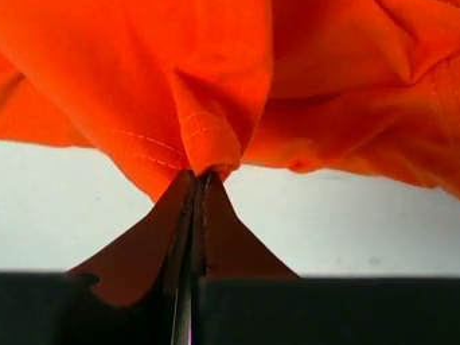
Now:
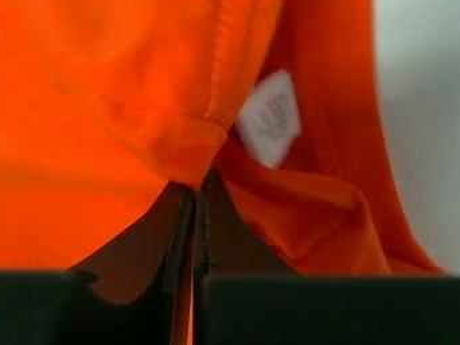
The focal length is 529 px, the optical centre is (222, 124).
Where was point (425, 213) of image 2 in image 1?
out of view
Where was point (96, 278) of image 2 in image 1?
on the gripper
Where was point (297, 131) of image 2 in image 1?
out of view
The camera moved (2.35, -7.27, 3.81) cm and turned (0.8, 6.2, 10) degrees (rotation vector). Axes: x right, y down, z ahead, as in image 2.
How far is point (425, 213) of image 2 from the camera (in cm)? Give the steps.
Match in image 1: out of view, so can't triangulate
Depth by eye ≈ 19.5 cm
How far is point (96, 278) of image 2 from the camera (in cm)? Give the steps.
Match in image 1: it moves with the camera, so can't triangulate
Depth by eye ≈ 7.5 cm
